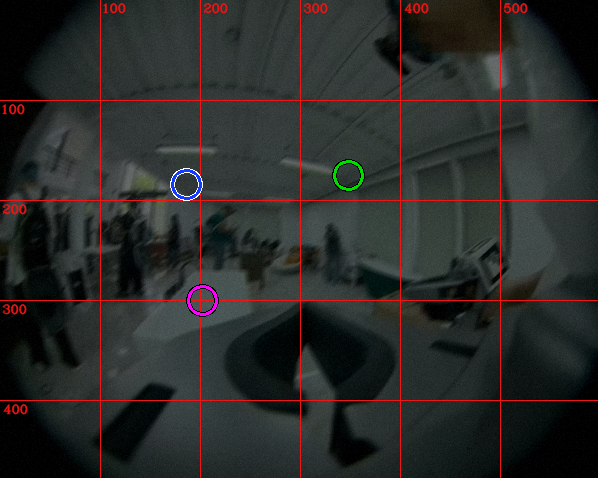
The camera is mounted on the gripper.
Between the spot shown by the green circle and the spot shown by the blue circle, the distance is 18.2 ft.
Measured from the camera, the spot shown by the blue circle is 13.3 ft away.
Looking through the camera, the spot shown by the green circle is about 12.6 ft away.
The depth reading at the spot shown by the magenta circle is 3.3 ft.
